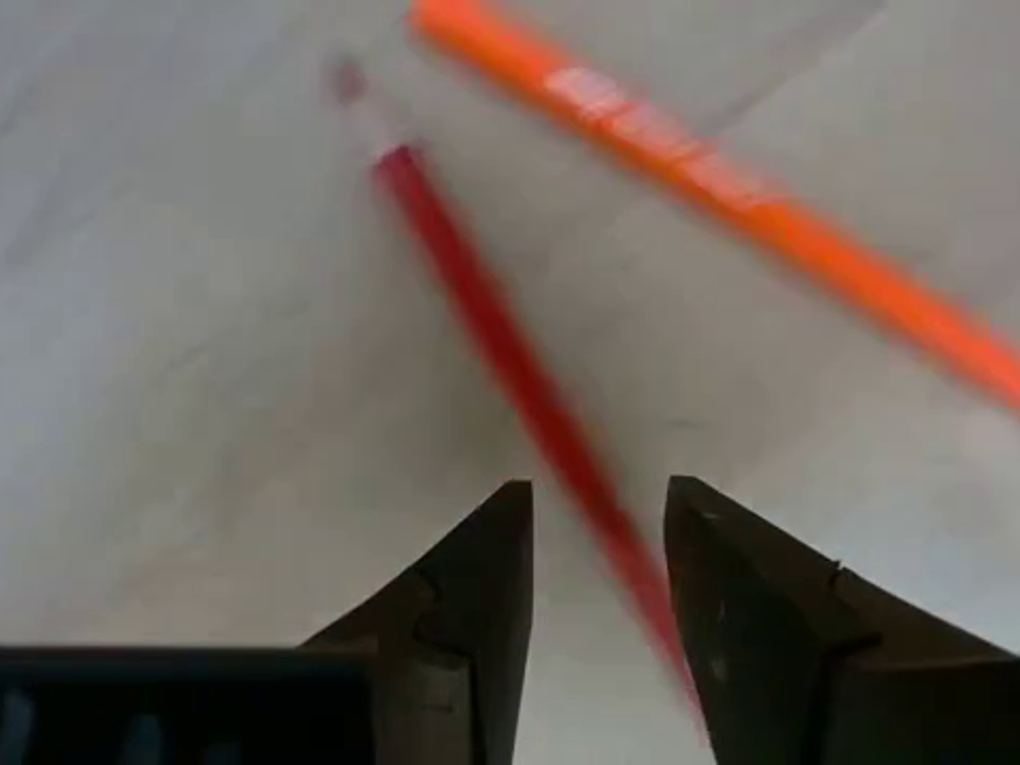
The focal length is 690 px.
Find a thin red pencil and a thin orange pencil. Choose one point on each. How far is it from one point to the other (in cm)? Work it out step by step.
Thin red pencil: at (513, 381), depth ≈ 11.5 cm
Thin orange pencil: at (795, 234), depth ≈ 11.6 cm
Difference across the image ≈ 5.4 cm
Depth difference = 11.6 - 11.5 = 0.1 cm
Distance = √(difference across the image² + depth difference²) = √(5.4² + 0.1²) = 5.4 cm
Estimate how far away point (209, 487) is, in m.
0.112
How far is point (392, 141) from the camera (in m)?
0.104
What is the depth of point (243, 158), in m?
0.102
